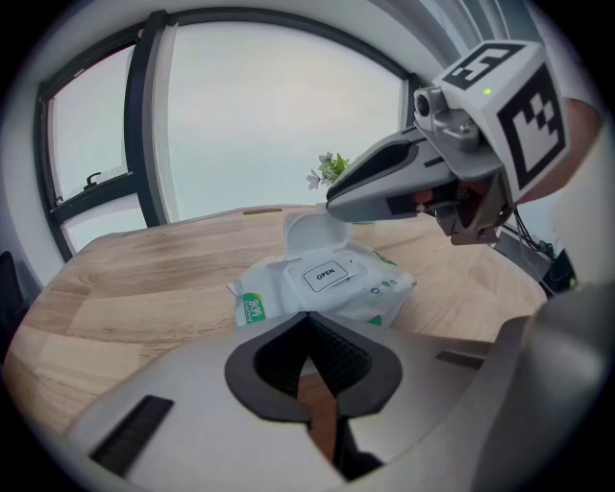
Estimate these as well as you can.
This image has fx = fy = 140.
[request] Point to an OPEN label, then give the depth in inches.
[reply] (327, 274), 5.6 in
